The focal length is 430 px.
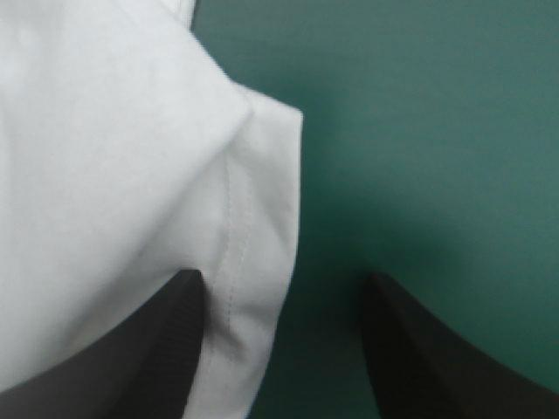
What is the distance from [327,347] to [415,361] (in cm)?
4.8

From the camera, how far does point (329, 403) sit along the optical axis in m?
0.130

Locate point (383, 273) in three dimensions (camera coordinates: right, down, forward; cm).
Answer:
(2.8, 2.3, 11.8)

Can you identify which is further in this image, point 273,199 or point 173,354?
point 273,199

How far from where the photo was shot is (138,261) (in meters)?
0.121

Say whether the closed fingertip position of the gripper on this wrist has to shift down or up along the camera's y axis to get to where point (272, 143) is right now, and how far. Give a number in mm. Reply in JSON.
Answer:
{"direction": "up", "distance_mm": 44}

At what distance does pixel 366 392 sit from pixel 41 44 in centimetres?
13.1

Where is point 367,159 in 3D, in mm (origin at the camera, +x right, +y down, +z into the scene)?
(24, -8, 116)

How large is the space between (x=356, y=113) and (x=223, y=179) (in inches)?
1.57

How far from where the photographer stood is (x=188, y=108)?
0.111m

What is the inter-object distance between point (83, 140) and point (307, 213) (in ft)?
0.203

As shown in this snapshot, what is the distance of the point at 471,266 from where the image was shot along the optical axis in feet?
0.400

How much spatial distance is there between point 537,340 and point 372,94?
0.282 ft

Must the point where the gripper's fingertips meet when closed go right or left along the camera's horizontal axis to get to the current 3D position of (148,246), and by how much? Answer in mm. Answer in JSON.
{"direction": "left", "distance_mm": 37}

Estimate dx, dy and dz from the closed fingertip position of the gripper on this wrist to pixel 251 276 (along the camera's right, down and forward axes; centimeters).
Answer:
(-0.9, -0.8, 0.0)

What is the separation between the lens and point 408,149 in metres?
0.116

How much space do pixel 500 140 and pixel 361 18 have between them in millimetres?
49

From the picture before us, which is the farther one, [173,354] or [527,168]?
[527,168]

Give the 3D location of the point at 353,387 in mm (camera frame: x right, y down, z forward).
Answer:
(22, 59, 129)

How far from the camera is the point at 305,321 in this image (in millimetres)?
125

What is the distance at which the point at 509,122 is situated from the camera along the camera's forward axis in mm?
115

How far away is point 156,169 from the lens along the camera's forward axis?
0.110m

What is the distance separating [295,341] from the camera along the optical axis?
4.98 inches

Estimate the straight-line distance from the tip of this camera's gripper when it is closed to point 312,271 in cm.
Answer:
1.2
